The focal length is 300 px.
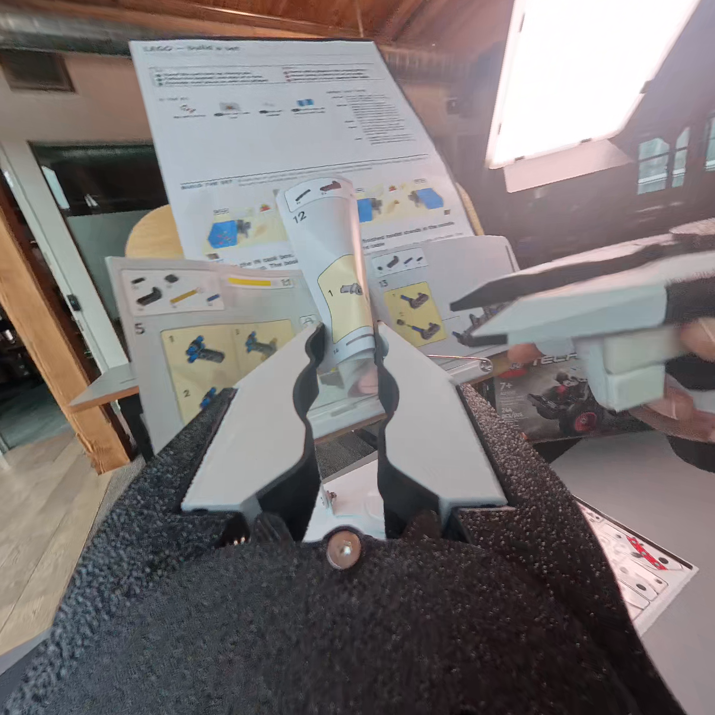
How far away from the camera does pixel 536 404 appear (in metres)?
0.379

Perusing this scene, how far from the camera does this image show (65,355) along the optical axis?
176.3cm

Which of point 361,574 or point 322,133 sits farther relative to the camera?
point 322,133

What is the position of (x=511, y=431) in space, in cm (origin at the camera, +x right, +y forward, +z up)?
(4.1, 8.0, -2.0)

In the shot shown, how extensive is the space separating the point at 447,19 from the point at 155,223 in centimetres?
481.2

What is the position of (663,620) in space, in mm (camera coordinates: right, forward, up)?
(214, 210, -184)

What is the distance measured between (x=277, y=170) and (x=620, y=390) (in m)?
0.317

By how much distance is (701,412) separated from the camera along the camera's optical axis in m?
0.137

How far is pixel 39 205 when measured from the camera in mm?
2540

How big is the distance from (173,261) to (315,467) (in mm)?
219

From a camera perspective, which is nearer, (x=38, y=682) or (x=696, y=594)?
(x=38, y=682)

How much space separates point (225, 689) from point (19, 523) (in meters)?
2.578

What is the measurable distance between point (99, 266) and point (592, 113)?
3.696 m

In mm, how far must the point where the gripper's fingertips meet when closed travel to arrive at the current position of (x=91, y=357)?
3974

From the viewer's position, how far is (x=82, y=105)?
2.515 m

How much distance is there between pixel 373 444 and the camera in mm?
1588

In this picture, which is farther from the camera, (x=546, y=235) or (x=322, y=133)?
(x=546, y=235)

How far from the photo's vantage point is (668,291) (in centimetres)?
10.5

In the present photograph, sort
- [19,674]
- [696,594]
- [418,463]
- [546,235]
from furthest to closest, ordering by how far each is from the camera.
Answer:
1. [546,235]
2. [19,674]
3. [696,594]
4. [418,463]

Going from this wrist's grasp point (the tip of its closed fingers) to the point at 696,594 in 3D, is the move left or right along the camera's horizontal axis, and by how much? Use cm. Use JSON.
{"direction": "right", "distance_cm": 24.8}

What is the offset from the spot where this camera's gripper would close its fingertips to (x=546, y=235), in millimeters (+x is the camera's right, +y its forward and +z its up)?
(327, 367, 197)

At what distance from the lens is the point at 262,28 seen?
273.9 cm

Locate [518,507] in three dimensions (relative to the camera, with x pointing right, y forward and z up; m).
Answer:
(0.034, 0.063, -0.031)

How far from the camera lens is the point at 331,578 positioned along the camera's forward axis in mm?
49

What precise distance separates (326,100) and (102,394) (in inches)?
56.67

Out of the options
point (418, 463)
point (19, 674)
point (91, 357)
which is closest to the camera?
point (418, 463)

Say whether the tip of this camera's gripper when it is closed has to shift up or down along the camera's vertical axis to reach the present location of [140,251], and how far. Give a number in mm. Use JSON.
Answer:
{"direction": "up", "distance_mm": 72}
